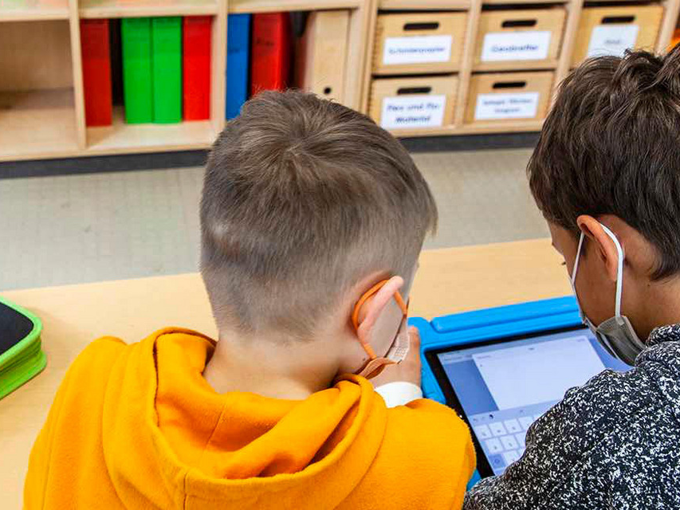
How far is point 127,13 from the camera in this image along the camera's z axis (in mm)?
2496

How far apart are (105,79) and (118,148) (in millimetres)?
204

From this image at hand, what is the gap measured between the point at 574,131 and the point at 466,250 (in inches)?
20.3

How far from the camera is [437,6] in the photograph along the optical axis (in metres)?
2.75

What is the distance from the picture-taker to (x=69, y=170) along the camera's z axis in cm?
283

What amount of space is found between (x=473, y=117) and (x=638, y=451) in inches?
90.4

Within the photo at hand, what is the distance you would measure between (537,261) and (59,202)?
5.34ft

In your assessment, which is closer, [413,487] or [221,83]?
[413,487]

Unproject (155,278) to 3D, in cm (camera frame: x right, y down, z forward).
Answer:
(-26, 3, 136)

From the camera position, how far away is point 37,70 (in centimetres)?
304

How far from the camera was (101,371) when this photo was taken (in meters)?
0.90

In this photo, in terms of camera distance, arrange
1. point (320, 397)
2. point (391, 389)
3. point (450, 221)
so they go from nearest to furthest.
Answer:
1. point (320, 397)
2. point (391, 389)
3. point (450, 221)

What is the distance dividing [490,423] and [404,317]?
211mm

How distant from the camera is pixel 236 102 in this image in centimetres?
287

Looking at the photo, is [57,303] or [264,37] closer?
[57,303]

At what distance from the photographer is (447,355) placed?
1.20 metres

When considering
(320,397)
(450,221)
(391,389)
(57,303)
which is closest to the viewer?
(320,397)

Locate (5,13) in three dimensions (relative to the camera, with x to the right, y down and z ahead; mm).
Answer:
(-872, -630, 2434)

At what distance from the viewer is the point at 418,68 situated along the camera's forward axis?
2.86m

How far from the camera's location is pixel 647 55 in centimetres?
102

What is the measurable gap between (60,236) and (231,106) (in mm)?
675

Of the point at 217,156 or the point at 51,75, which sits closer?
the point at 217,156

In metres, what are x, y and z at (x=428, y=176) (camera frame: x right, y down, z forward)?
(0.26, -0.24, 2.96)
